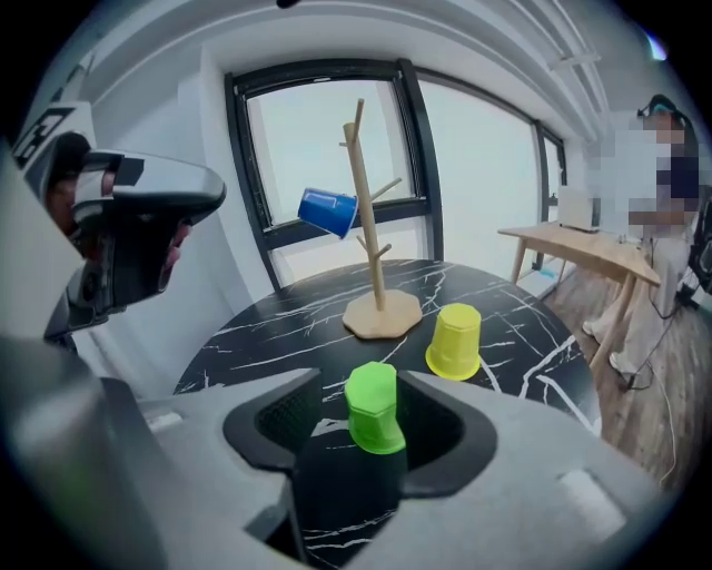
- Please work out how wide the blue cup seen at x=327, y=210 is.
- 5.5 cm
- What's the camera's distance to the yellow cup seen at x=455, y=341?
- 16.3 cm
- Now find how far the wooden mug tree seen at x=372, y=223 is from the yellow cup seen at x=455, y=341.
- 20.6 cm
